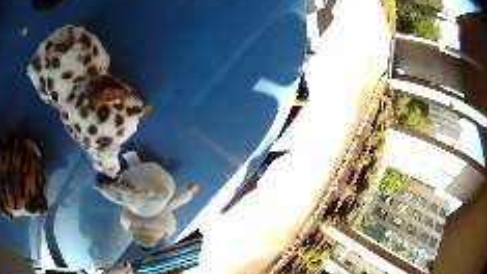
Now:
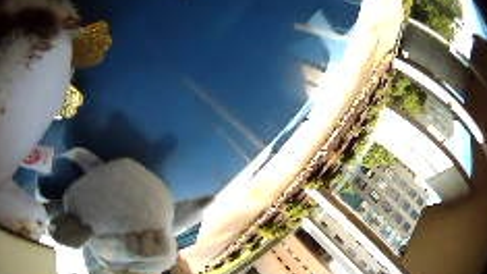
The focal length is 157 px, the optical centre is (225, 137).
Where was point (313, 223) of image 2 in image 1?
[336, 262]
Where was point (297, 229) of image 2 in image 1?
[319, 272]
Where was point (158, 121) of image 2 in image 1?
[170, 146]
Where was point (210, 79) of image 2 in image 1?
[194, 127]
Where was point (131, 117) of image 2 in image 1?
[158, 144]
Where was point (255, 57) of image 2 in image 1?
[217, 114]
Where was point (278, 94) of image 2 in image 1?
[238, 132]
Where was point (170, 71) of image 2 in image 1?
[176, 124]
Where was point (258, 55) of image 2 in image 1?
[218, 112]
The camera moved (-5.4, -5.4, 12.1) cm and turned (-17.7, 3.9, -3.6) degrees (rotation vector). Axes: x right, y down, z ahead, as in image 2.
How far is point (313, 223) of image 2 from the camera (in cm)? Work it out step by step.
In image 1: (336, 262)
Lens distortion: too large to triangulate
Depth by eye ≈ 544.6 cm
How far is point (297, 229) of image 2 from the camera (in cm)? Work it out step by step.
In image 1: (319, 272)
Lens distortion: too large to triangulate
Depth by eye ≈ 587.9 cm
